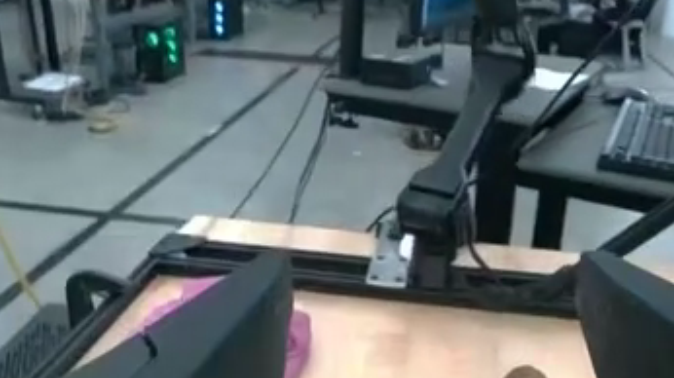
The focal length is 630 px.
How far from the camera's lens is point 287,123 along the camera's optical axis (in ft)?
14.342

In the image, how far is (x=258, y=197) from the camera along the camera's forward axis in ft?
10.621

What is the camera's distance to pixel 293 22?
629.1 cm

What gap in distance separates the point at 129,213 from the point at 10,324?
0.918 m

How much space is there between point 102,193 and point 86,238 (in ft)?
1.609

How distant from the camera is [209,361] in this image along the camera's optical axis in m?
0.070

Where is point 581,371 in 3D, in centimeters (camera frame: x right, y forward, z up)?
(26.8, 67.5, -20.0)

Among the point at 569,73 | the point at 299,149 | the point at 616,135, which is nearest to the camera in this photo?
the point at 616,135

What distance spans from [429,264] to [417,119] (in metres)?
0.473

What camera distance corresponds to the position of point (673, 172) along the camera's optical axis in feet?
3.253

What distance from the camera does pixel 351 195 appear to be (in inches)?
125.50

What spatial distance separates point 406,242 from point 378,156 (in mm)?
2850

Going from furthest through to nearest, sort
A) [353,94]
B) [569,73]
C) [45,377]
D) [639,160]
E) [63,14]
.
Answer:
[63,14] > [569,73] > [353,94] > [639,160] > [45,377]

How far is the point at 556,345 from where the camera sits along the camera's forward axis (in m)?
0.715

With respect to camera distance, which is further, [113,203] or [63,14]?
[63,14]

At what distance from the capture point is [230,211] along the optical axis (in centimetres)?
309.1

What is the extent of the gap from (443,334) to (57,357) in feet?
1.365

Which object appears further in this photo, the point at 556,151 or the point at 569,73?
the point at 569,73

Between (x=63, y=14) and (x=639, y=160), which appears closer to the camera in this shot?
(x=639, y=160)

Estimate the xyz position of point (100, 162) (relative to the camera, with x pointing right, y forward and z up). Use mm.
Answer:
(-1326, 3648, 150)

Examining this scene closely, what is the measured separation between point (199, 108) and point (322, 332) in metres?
4.146

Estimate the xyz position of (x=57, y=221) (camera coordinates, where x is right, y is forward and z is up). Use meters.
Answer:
(-1.264, 2.959, -0.145)

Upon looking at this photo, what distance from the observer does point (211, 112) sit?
4.596 meters
